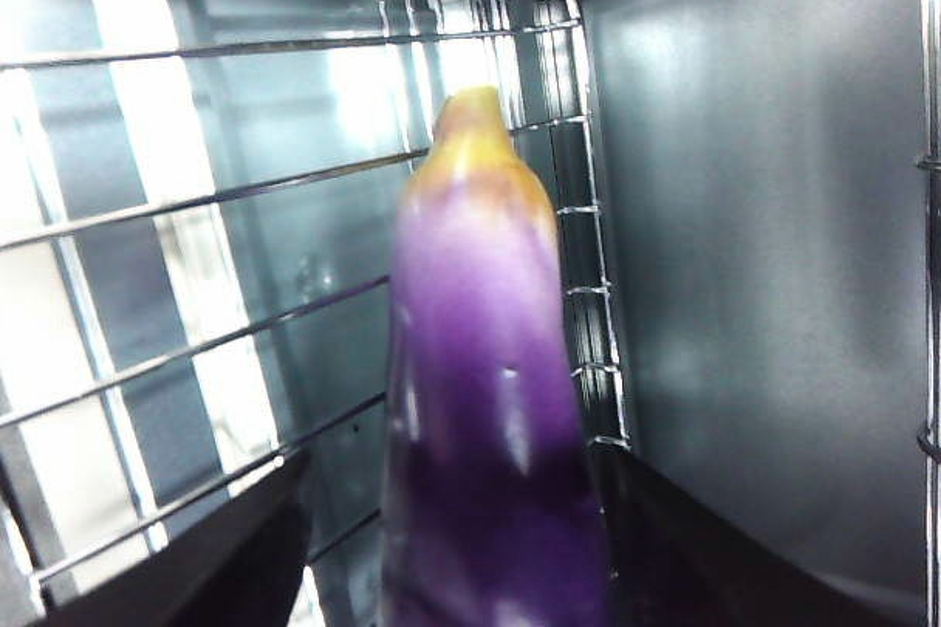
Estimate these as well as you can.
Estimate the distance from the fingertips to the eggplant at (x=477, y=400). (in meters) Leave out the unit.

0.022

